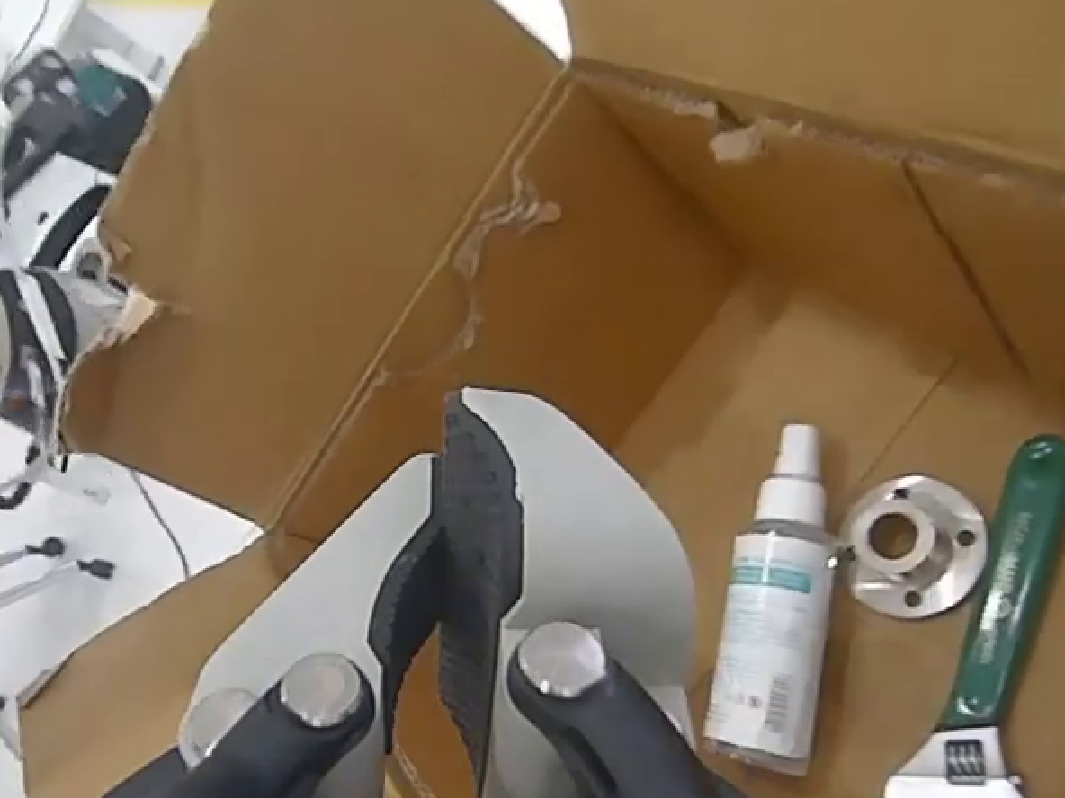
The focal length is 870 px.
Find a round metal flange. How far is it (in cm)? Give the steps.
Location: (912, 538)
Edges: (906, 476), (926, 617)
Apparent size = √((926 - 906)² + (617 - 476)²) = 142 px
True size ≈ 5.4 cm
Depth = focal length · true size / apparent size = 870 · 5.4 / 142 = 33.1 cm
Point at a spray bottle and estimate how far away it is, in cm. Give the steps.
Location: (785, 558)
Edges: (753, 765), (802, 425)
Apparent size = √((802 - 753)² + (765 - 425)²) = 344 px
True size ≈ 13.5 cm
Depth = focal length · true size / apparent size = 870 · 13.5 / 344 = 34.1 cm
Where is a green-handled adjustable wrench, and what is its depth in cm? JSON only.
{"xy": [961, 770], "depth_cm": 28.5}
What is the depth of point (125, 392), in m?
0.332
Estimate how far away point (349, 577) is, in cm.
10.6
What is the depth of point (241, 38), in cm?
30.4
